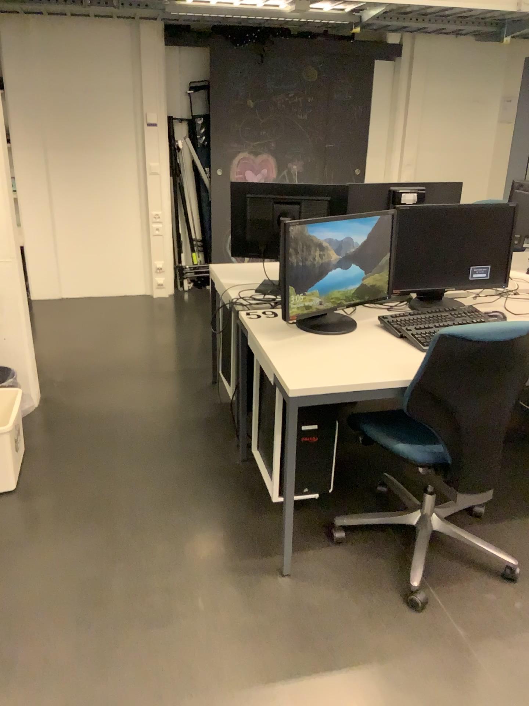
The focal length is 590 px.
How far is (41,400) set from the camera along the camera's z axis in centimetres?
329

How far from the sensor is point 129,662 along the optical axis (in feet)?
5.66

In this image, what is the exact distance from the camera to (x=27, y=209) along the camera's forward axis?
4766 mm

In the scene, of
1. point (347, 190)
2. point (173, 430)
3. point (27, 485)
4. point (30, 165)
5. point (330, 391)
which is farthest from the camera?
point (30, 165)

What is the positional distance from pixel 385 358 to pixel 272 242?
1023 millimetres

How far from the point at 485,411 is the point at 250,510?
1.06 metres

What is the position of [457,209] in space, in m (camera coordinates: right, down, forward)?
(0.81, -0.56, 2.45)

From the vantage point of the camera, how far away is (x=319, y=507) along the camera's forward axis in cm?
242

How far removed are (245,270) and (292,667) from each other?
191cm

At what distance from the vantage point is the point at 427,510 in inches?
81.7

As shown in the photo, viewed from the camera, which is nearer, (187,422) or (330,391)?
(330,391)

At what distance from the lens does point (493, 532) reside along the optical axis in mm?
2309

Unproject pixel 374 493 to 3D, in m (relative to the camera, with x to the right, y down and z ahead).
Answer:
(0.48, 0.64, 2.55)

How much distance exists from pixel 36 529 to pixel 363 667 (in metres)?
1.30

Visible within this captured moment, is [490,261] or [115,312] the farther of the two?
[115,312]

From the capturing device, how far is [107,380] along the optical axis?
11.7 feet

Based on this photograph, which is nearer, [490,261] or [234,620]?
[234,620]

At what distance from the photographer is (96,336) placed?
425 cm

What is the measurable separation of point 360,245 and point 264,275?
0.84 metres

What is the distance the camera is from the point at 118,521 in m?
2.32

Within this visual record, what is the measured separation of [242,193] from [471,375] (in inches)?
58.4

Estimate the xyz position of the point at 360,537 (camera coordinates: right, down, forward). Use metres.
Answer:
(0.38, 0.74, 2.27)

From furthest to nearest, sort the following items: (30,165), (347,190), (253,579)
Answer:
(30,165) > (347,190) > (253,579)
